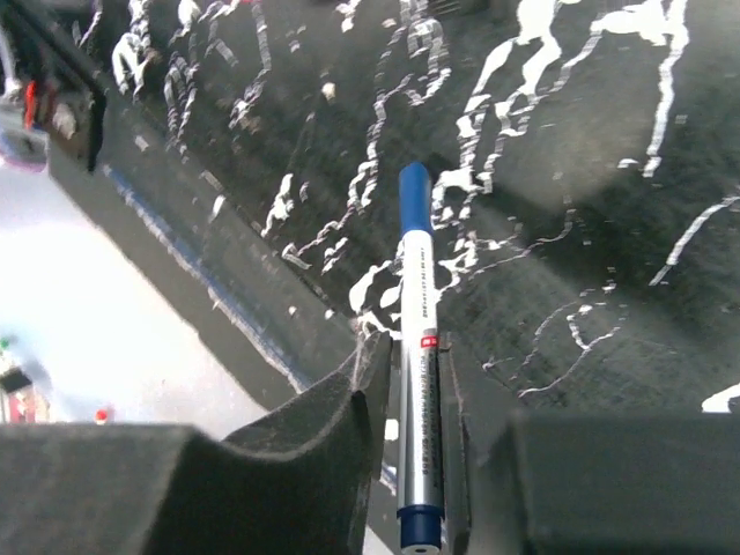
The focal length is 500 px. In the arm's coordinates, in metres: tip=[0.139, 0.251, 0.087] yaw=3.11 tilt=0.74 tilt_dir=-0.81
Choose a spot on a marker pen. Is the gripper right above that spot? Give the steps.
Marker pen: at (419, 465)
Spot straight below the gripper: (514, 270)
Gap right in the picture ≈ 0.029 m, ignoring height (the point only appears left of the landing spot because of the viewpoint)
Gap up in the picture ≈ -0.002 m
Picture right, in the arm's axes = (cos(yaw), sin(yaw)) = (cos(3.11), sin(3.11)) = (-1.000, 0.032)
Picture up, in the arm's axes = (-sin(yaw), cos(yaw)) = (-0.032, -1.000)
Move = gap right · picture right + gap up · picture up = 0.029 · (-1.000, 0.032) + (-0.002) · (-0.032, -1.000) = (-0.029, 0.003) m
Goal = tip + move = (0.139, 0.251) + (-0.029, 0.003) = (0.110, 0.254) m
Distance to move = √((-0.029)² + 0.003²) = 0.029 m
Lined up (within 0.02 m)? 0.029 ≥ 0.02, so no
